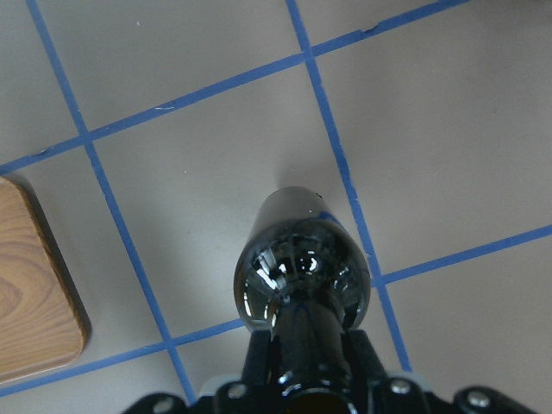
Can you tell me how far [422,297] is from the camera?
420mm

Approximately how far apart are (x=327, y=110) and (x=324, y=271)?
24.2cm

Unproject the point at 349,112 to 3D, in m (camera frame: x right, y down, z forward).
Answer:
(0.070, -0.093, 0.393)

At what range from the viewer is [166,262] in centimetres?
43.4

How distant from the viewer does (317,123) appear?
0.397 m

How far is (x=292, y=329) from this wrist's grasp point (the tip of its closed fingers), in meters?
0.021

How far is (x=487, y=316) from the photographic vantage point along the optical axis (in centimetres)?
41.9

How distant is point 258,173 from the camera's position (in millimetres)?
410

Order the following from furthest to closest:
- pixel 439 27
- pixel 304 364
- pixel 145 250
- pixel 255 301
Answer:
pixel 145 250 > pixel 439 27 > pixel 255 301 > pixel 304 364

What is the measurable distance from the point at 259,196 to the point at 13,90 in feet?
0.908

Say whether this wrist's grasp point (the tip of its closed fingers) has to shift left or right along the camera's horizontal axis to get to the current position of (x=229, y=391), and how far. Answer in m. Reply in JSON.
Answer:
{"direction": "left", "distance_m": 0.025}

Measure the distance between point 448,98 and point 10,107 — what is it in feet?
1.455

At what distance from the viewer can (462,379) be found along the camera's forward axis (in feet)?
1.417

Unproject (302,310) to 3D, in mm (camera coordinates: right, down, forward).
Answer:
(10, 41, 158)

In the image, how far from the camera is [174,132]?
16.09 inches

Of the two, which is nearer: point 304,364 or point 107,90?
point 304,364

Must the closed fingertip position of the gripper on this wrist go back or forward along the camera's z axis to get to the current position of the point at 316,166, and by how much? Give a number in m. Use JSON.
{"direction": "forward", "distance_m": 0.245}

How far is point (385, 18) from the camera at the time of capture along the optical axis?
1.234ft

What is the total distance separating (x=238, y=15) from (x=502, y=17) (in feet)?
0.808

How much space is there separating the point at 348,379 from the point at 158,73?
1.189 feet

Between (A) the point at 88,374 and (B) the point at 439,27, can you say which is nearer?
(B) the point at 439,27

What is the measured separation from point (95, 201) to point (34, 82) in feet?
0.444

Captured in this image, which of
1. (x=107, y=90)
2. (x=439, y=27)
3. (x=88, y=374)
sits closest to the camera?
(x=439, y=27)

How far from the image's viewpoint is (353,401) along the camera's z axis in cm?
11.7

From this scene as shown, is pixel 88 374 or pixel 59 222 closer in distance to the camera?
pixel 59 222

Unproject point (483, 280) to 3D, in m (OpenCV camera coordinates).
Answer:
(0.212, 0.076, 0.413)

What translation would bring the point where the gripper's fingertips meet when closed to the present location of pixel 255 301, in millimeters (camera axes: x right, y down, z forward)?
(-23, -12, 36)
